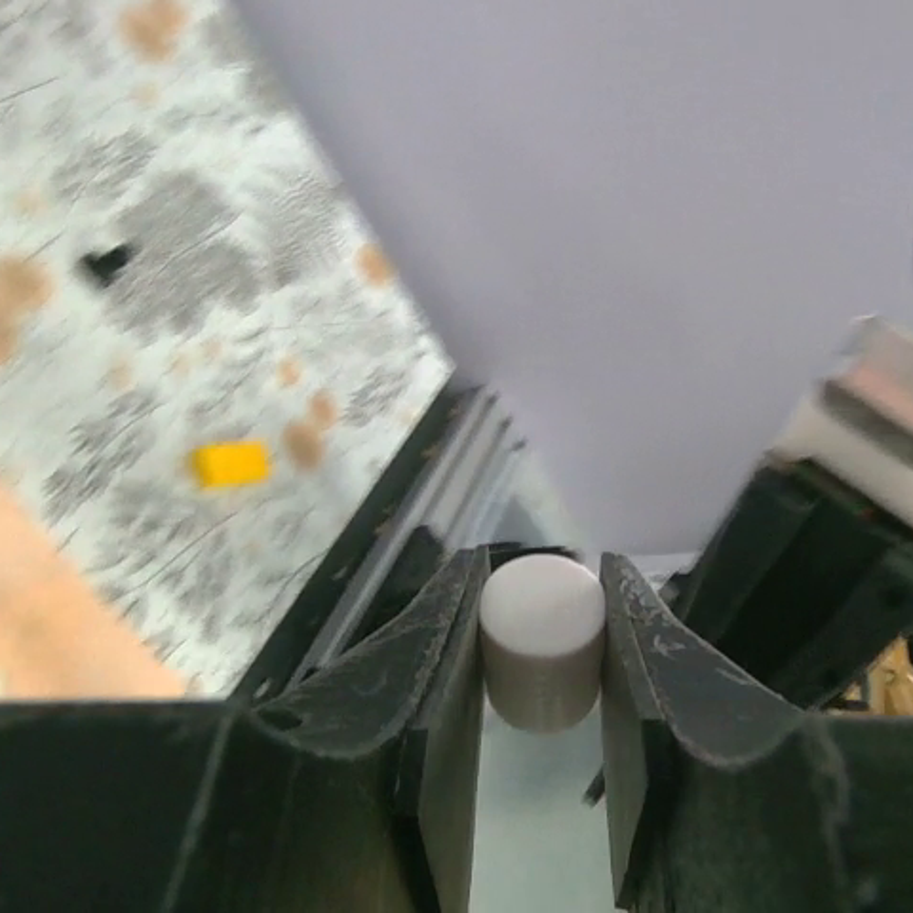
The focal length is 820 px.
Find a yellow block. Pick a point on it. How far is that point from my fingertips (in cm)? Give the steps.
Where the fingertips would meet: at (541, 568), depth ~ 14.9 cm
Yellow block: at (227, 465), depth ~ 50.8 cm
Ahead = object depth - fingertip depth = 50.8 - 14.9 = 35.9 cm
Right of the fingertips ~ -20.1 cm
Down from the fingertips ~ -1.9 cm
Total distance = sqrt(ahead**2 + right**2 + down**2) = sqrt(35.9**2 + (-20.1)**2 + (-1.9)**2) = 41.2 cm
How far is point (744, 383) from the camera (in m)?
0.786
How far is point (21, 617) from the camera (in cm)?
38.2
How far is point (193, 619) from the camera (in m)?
0.467
